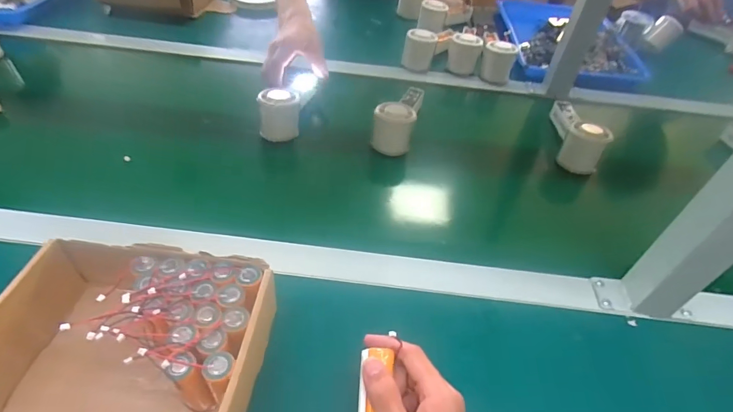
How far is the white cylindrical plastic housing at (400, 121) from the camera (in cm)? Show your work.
Edges: (410, 86), (390, 156)
Physical size: about 11.0 cm
Size in the image = sqrt((410 - 390)^2 + (156 - 86)^2) = 73 px
Focal length: about 410 px
Distance = focal length * physical size / size in the image = 410 * 11.0 / 73 = 61.8 cm
